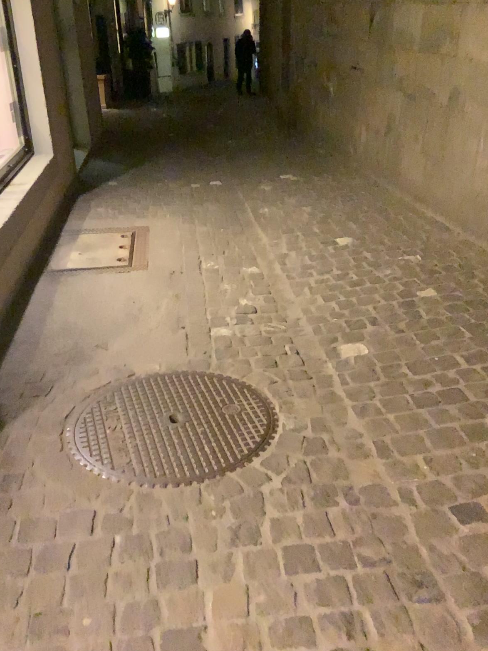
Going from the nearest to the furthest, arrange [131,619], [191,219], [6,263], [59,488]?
[131,619]
[59,488]
[6,263]
[191,219]

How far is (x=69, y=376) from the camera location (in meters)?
2.65

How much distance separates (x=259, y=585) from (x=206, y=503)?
1.10 feet

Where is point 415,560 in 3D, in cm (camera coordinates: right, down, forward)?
(45, 61, 174)

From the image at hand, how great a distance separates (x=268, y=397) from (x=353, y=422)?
0.34 m

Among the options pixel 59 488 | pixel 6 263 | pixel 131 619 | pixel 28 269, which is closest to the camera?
pixel 131 619

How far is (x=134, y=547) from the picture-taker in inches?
71.2

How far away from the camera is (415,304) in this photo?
3.13 m

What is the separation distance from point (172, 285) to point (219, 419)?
1.28m

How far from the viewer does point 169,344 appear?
113 inches

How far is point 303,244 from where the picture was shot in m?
3.99

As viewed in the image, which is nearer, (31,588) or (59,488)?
(31,588)

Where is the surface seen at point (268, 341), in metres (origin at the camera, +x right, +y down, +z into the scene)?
(0.11, 0.07, 2.88)

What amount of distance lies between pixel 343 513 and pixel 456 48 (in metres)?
3.16

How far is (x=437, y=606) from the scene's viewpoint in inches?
63.3

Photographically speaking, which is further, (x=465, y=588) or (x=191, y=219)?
(x=191, y=219)

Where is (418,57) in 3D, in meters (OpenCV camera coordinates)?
(1.20, -1.84, 4.47)

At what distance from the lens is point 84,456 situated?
2.17 meters

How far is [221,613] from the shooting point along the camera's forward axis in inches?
63.6

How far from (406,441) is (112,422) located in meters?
1.00

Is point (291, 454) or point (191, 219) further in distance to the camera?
point (191, 219)

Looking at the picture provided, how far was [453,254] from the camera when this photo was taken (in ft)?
12.1

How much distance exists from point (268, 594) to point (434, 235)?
2.84 metres
